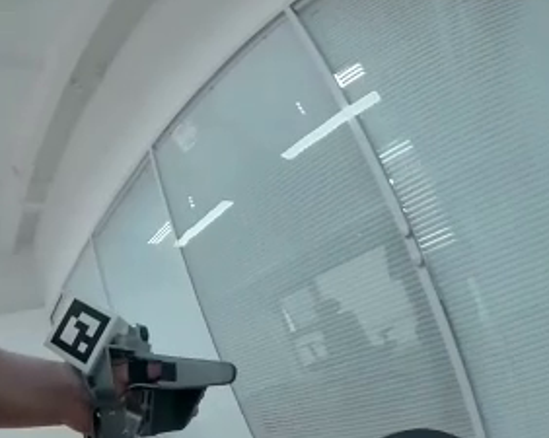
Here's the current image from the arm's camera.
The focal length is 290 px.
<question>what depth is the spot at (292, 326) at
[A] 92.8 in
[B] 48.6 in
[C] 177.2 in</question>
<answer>B</answer>
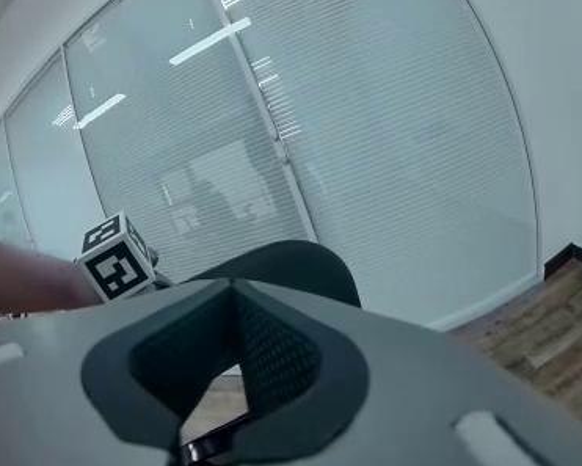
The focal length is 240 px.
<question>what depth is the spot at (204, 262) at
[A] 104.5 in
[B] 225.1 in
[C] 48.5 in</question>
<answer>C</answer>
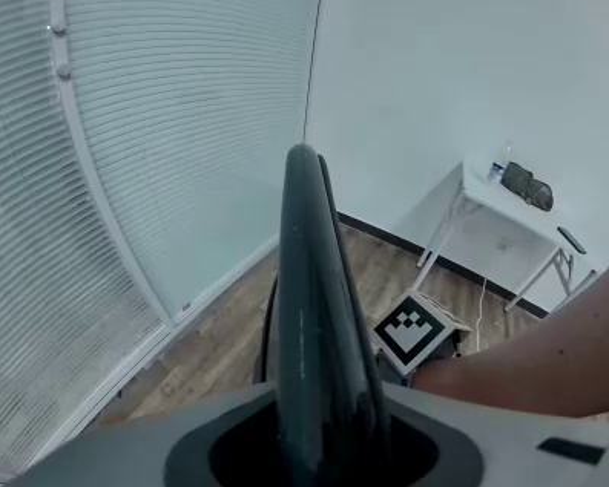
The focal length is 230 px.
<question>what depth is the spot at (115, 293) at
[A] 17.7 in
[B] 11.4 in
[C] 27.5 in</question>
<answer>C</answer>
